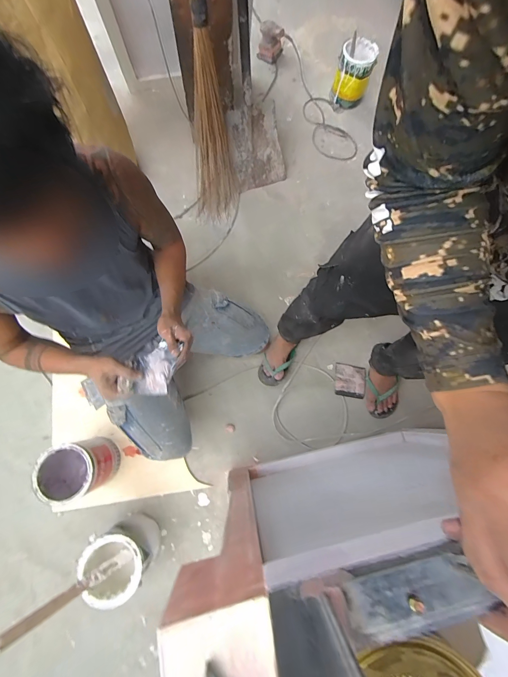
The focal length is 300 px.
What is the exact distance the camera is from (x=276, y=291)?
121.5 centimetres

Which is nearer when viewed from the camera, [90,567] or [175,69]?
[90,567]

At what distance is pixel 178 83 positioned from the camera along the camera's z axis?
134.6 centimetres

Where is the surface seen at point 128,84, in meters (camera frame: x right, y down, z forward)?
(-0.571, -1.161, 1.371)

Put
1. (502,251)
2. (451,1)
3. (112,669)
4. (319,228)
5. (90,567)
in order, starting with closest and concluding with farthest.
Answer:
1. (451,1)
2. (502,251)
3. (90,567)
4. (112,669)
5. (319,228)

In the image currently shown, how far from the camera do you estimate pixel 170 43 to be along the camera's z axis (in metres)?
1.255

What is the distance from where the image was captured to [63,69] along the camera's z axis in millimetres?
847

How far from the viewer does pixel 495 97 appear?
18.7cm

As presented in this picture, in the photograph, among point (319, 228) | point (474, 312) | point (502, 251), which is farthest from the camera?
point (319, 228)

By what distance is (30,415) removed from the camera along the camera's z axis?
40.35 inches

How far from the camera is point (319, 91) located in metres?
1.471

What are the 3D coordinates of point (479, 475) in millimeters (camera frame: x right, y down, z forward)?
(151, 92, 201)

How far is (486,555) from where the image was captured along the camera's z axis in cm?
19.4

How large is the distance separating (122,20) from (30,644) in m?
2.079

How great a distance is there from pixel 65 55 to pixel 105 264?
70.9 centimetres

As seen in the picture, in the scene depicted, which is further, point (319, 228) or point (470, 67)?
point (319, 228)

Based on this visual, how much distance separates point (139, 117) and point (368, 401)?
163.5 centimetres

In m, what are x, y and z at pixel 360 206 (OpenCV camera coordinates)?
(0.484, -0.598, 1.362)

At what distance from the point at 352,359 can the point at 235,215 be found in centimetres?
76.9

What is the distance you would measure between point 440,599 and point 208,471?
85.4 cm

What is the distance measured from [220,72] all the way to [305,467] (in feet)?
4.591

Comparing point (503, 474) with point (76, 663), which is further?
point (76, 663)

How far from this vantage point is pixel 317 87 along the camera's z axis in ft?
4.828
